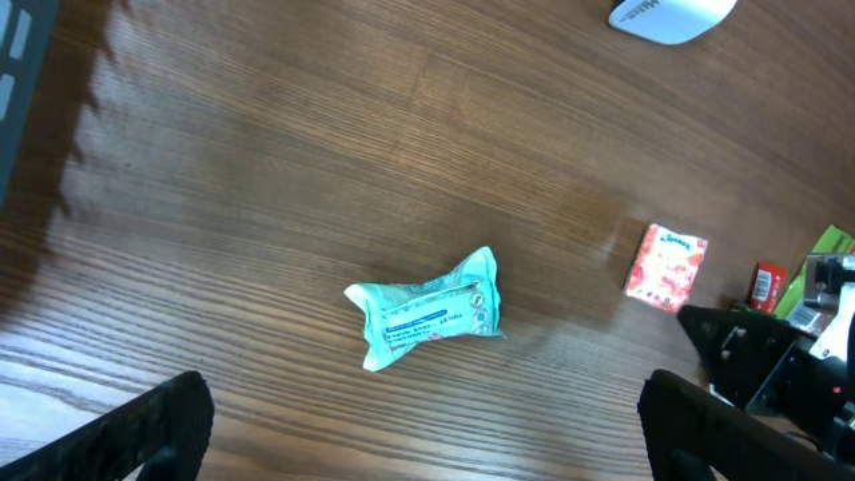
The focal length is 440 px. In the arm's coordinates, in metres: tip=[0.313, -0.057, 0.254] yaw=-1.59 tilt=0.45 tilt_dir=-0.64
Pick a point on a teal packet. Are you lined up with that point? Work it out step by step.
Teal packet: at (444, 307)
Where the gripper would land: (339, 251)
Offset right in the picture: about 0.076 m
Offset up in the picture: about -0.041 m
Picture right, in the arm's axes = (cos(yaw), sin(yaw)) = (cos(-1.59), sin(-1.59)) = (-0.019, -1.000)
Picture up, in the arm's axes = (-sin(yaw), cos(yaw)) = (1.000, -0.019)
Move = offset right * picture right + offset up * picture up = 0.076 * (-0.019, -1.000) + (-0.041) * (1.000, -0.019) = (-0.042, -0.075) m
Goal = tip + move = (0.313, -0.057) + (-0.042, -0.075) = (0.271, -0.132) m
Length of the move = sqrt((-0.042)^2 + (-0.075)^2) = 0.086 m
Lined up (within 0.02 m)? 0.086 >= 0.02, so no
